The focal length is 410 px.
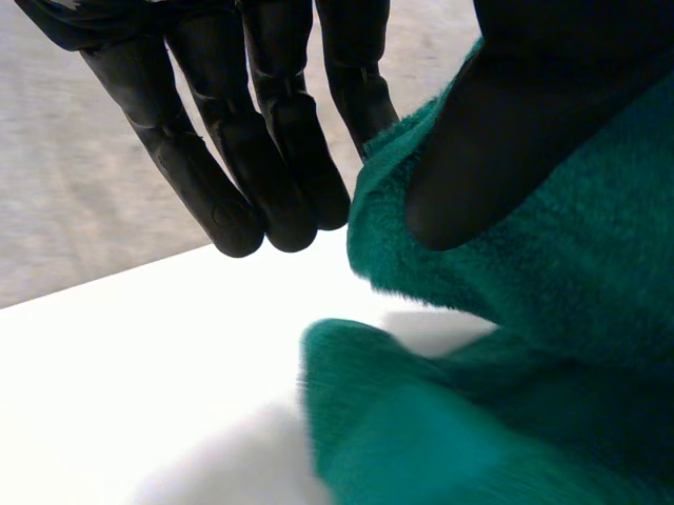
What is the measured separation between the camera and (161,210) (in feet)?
1.870

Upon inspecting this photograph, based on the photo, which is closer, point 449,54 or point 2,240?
point 2,240

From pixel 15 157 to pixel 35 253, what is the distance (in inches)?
4.38

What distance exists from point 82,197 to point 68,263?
0.085 m

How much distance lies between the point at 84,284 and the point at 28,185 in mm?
131

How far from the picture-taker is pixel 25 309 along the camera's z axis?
1.505 ft

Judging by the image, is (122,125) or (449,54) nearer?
(122,125)

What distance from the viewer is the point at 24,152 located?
0.469 meters

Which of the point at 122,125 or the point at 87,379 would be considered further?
the point at 122,125

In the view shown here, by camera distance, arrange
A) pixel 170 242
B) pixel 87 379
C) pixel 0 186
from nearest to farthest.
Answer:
pixel 87 379 < pixel 0 186 < pixel 170 242

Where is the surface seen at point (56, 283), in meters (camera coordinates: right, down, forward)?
(-0.347, 0.034, 0.505)

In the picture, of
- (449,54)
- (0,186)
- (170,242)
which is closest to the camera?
(0,186)

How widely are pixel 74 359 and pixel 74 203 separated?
262 mm

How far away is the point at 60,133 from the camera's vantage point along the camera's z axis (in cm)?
48.6

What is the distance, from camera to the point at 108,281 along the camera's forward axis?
512mm

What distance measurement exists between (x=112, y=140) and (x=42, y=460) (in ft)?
1.371

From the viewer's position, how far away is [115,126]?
521 mm

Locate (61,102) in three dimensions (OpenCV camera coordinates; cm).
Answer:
(-32.6, -18.1, 48.3)

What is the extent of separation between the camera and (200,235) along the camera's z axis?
60.8 cm

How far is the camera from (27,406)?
0.870ft

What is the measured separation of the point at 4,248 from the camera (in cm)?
47.0

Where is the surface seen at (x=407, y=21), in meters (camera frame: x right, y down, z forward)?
(0.135, -0.459, 0.803)

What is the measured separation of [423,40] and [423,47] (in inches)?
0.55
